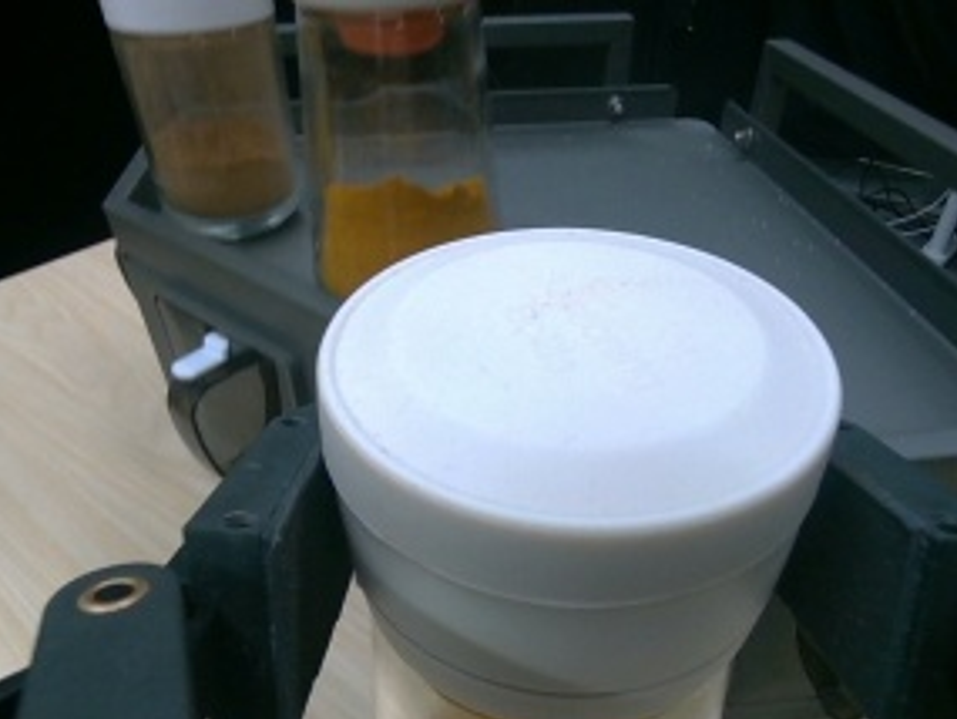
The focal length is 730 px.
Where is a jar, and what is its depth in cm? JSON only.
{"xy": [196, 45], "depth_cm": 25.0}
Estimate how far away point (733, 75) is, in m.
2.248
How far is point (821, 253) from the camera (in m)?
0.304
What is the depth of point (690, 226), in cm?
32.2
